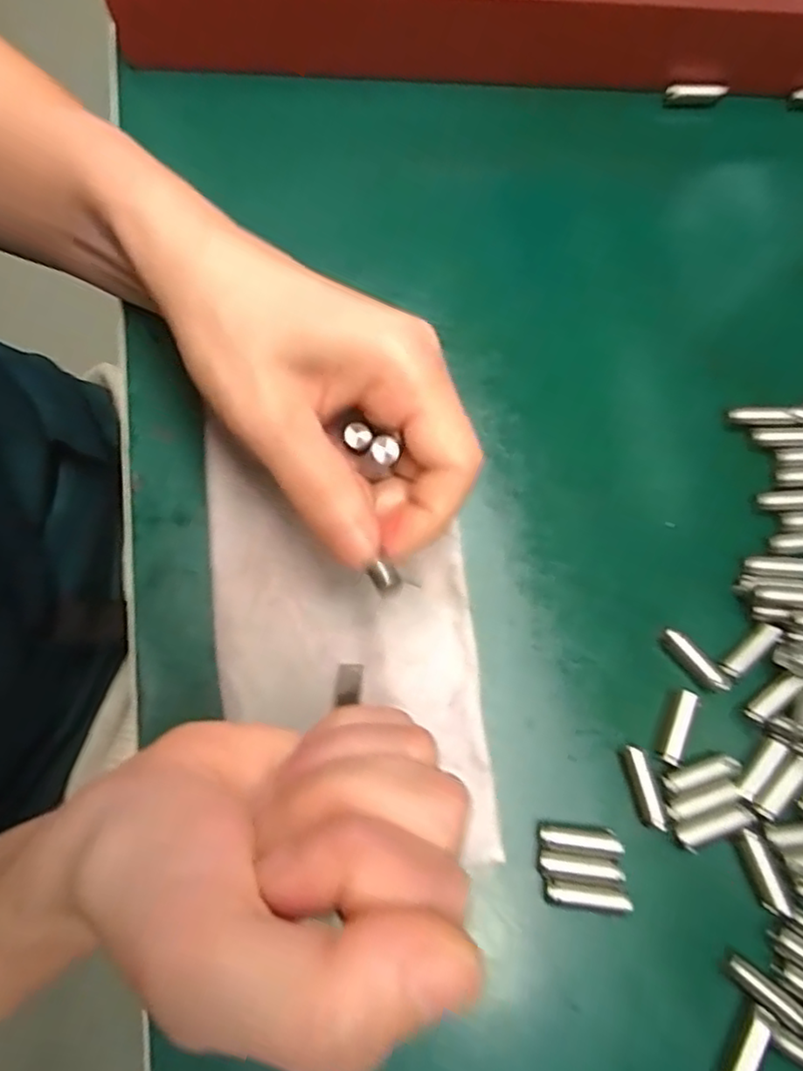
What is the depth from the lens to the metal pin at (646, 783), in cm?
20.7
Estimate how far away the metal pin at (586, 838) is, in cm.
20.2
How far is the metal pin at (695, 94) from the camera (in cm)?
29.1
